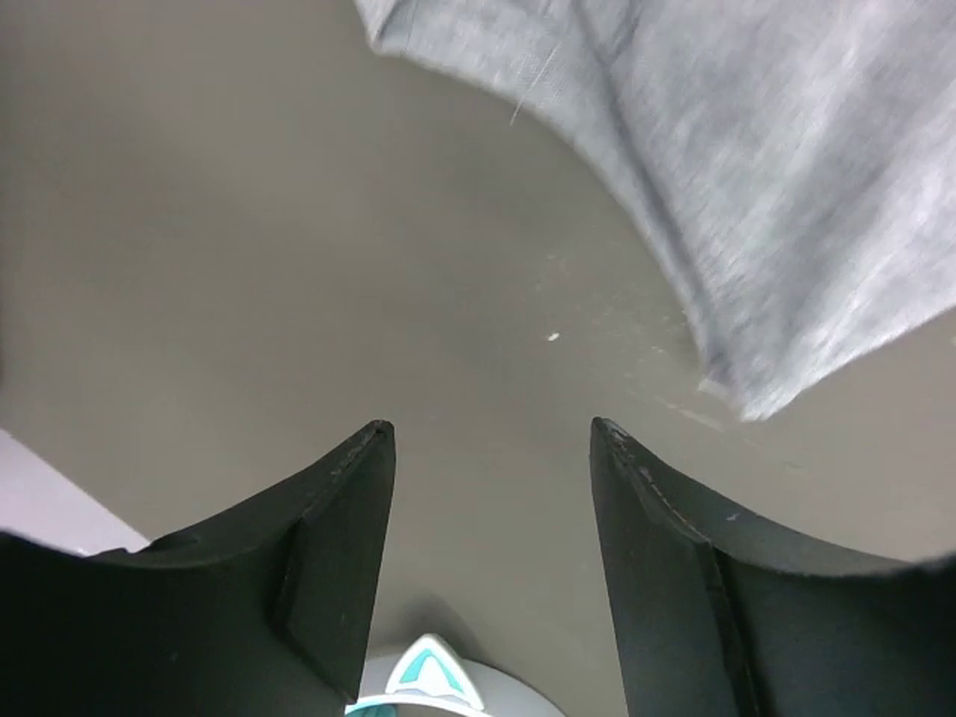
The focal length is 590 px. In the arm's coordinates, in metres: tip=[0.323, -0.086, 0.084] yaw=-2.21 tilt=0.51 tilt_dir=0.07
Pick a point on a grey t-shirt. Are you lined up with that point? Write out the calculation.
Grey t-shirt: pixel (777, 166)
Going straight down, the gripper lands at: (558, 328)
Error right in the picture ≈ 0.059 m
Error up in the picture ≈ 0.058 m
Picture right, in the arm's axes = (cos(yaw), sin(yaw)) = (cos(-2.21), sin(-2.21)) = (-0.597, -0.803)
Picture up, in the arm's axes = (-sin(yaw), cos(yaw)) = (0.803, -0.597)
Move = error right · picture right + error up · picture up = 0.059 · (-0.597, -0.803) + 0.058 · (0.803, -0.597) = (0.011, -0.082) m
Goal = tip + move = (0.323, -0.086) + (0.011, -0.082) = (0.334, -0.168) m
Distance to move = √(0.011² + (-0.082)²) = 0.083 m
Lined up (within 0.02 m)? 0.083 ≥ 0.02, so no
